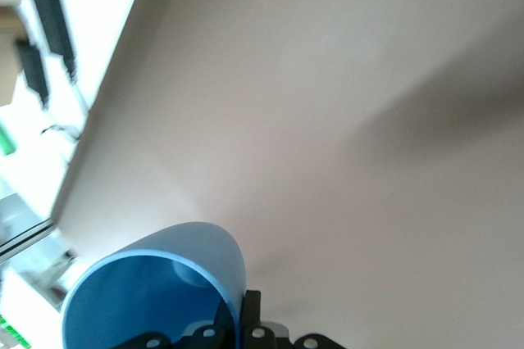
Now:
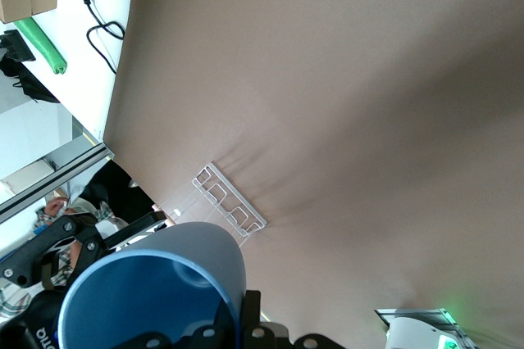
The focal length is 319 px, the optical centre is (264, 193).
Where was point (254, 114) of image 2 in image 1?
hidden
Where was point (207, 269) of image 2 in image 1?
moved
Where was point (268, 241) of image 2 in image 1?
hidden
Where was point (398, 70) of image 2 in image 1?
[319, 218]
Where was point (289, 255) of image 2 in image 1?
hidden
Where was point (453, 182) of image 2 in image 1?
[370, 308]
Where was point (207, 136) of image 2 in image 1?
hidden
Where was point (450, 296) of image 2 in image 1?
out of view
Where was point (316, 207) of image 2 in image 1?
hidden
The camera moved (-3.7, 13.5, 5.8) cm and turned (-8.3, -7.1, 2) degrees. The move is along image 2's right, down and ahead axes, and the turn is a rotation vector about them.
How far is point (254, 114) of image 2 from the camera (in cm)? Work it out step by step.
In image 1: hidden, so can't triangulate
Depth ≈ 65.1 cm
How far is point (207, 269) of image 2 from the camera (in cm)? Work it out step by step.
In image 1: it moved, so can't triangulate
Depth ≈ 13.0 cm
